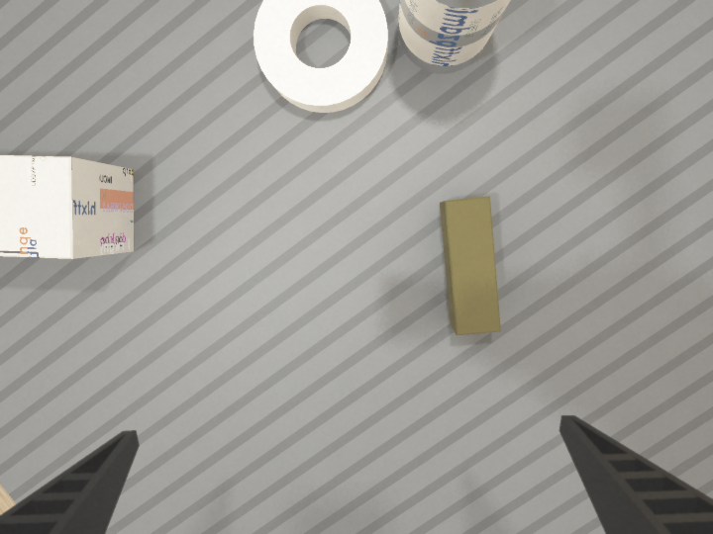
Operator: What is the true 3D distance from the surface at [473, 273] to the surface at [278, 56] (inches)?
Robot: 5.9
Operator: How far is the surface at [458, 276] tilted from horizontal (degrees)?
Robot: 2
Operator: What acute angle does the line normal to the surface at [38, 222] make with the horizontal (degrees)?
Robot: 90
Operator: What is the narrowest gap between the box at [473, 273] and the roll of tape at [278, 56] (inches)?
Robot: 2.8
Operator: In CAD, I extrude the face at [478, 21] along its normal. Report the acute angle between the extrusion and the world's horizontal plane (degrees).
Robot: 0
